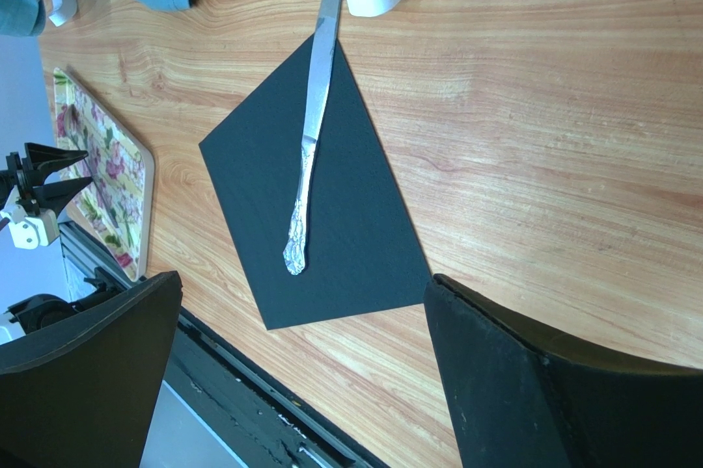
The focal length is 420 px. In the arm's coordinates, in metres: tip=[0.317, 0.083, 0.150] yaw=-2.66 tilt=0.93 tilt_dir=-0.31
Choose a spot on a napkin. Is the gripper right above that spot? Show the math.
Napkin: at (302, 293)
Spot straight below the gripper: (464, 214)
Offset right in the image ≈ -0.139 m
Offset up in the image ≈ -0.092 m
Image right, in the arm's axes = (cos(yaw), sin(yaw)) = (cos(-2.66), sin(-2.66)) = (-0.886, -0.463)
Image up, in the arm's axes = (-sin(yaw), cos(yaw)) = (0.463, -0.886)
Move = offset right * image right + offset up * image up = -0.139 * (-0.886, -0.463) + (-0.092) * (0.463, -0.886) = (0.081, 0.146) m
Goal = tip + move = (0.317, 0.083) + (0.081, 0.146) = (0.398, 0.229) m
Distance to move = sqrt(0.081^2 + 0.146^2) = 0.167 m
Lined up (within 0.02 m)? 0.167 >= 0.02, so no
